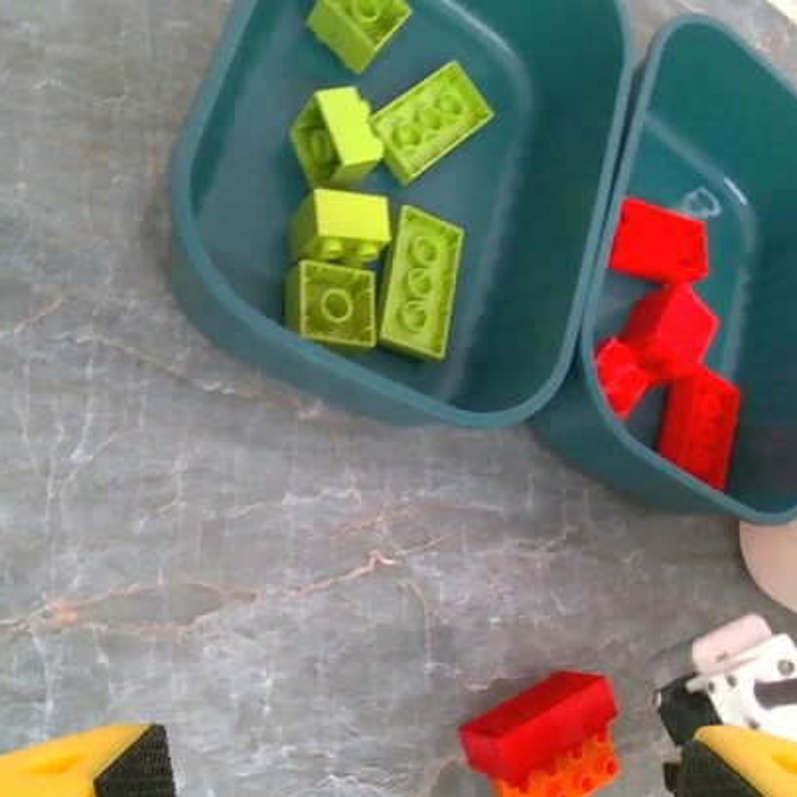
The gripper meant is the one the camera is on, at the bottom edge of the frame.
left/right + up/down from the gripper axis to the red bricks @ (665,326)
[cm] 12.0cm right, 3.0cm down
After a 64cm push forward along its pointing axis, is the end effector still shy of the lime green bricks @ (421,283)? No
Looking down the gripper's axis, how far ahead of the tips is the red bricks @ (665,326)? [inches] ~12.4in
